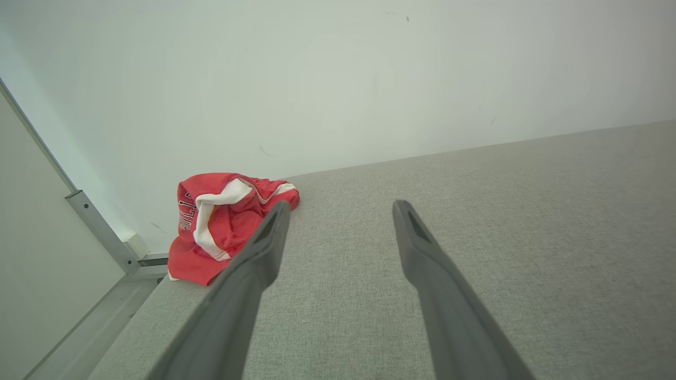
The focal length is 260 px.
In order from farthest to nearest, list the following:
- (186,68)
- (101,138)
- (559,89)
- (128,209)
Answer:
(128,209) → (101,138) → (186,68) → (559,89)

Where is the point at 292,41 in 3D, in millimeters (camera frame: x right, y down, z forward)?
(-99, -361, 568)

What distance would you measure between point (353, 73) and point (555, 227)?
19.61 inches

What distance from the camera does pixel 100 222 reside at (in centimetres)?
78.3

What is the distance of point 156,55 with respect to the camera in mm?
613

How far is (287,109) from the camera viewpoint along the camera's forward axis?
640 mm

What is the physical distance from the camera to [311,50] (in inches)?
22.53

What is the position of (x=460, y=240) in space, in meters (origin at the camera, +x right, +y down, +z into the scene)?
(0.130, 0.040, 0.268)

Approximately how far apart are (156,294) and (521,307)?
0.404 metres

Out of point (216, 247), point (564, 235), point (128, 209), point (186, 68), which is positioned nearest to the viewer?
point (564, 235)

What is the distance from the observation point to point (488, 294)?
0.706 feet

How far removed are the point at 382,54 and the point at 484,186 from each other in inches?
15.35

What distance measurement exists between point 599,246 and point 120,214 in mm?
1181

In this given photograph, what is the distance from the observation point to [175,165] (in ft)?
2.467

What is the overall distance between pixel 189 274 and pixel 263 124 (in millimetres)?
452

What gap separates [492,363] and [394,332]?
0.569 feet

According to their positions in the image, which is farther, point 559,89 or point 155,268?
point 155,268

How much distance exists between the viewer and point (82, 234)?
746 mm

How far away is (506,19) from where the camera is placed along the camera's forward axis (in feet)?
1.655

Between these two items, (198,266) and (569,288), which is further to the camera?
(198,266)

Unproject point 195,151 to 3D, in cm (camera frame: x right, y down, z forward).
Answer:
(-40.1, -14.6, 72.3)

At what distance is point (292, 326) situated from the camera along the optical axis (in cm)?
23.6
